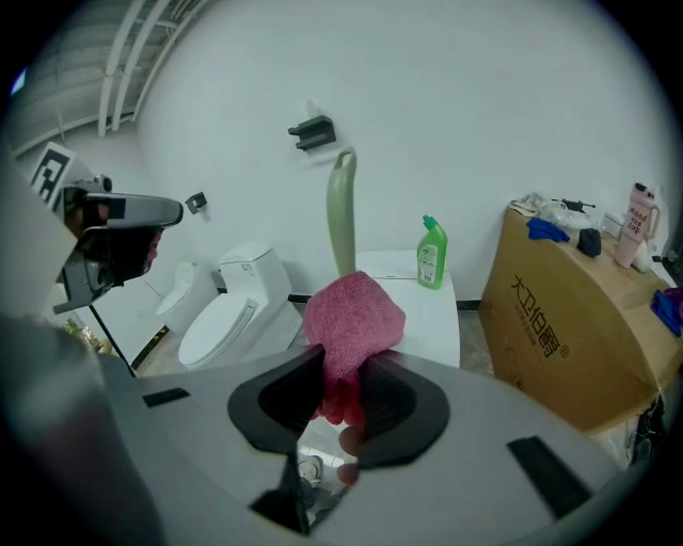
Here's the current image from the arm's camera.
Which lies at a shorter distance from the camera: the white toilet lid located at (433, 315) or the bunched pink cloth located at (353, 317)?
bunched pink cloth
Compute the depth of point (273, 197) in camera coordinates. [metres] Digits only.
0.782
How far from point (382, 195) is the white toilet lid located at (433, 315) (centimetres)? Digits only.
50.7
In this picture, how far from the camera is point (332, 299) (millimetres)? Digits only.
109
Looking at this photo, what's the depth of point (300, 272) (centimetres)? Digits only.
104.3
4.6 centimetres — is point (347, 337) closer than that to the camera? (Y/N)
N.
